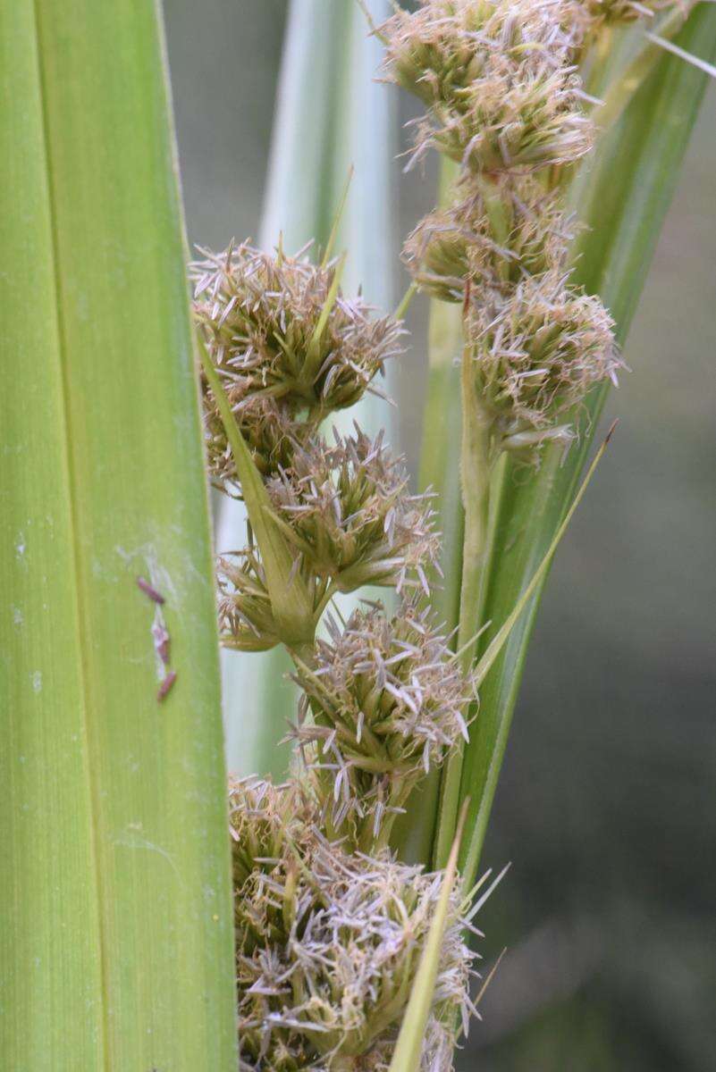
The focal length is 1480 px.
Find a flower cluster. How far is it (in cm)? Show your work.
Pixel: (353, 676)
Edges: (282, 252), (366, 1068)
Size in pixels = √((366 - 282)² + (1068 - 252)²) = 820 px
Actual size ≈ 6.9 cm
Distance from the camera = focal length × actual size / size in pixels = 1480 × 6.9 / 820 = 12.5 cm
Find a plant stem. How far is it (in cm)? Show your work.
Pixel: (472, 573)
Edges: (442, 864), (467, 345)
Size in pixels = √((467 - 442)² + (864 - 345)²) = 520 px
Actual size ≈ 4.6 cm
Distance from the camera = focal length × actual size / size in pixels = 1480 × 4.6 / 520 = 13.1 cm
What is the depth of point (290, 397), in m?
0.13
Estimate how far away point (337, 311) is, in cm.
12.8
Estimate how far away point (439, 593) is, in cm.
14.0
